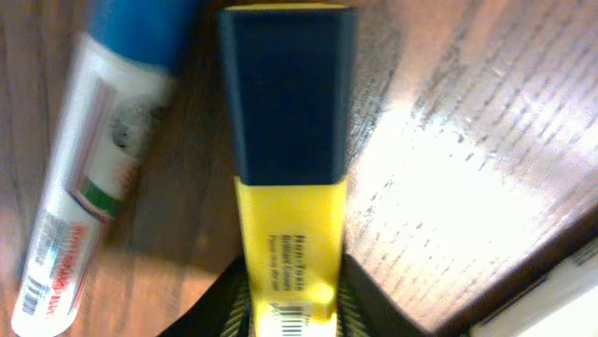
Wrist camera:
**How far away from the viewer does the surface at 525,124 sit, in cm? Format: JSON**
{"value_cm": 7.5}

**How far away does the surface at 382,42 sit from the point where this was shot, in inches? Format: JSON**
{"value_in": 2.6}

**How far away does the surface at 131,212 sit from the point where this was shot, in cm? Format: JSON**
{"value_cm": 8.7}

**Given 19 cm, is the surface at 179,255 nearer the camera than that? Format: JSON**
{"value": true}

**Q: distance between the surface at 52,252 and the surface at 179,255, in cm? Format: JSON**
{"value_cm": 3.2}

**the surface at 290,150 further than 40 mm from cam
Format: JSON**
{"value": true}

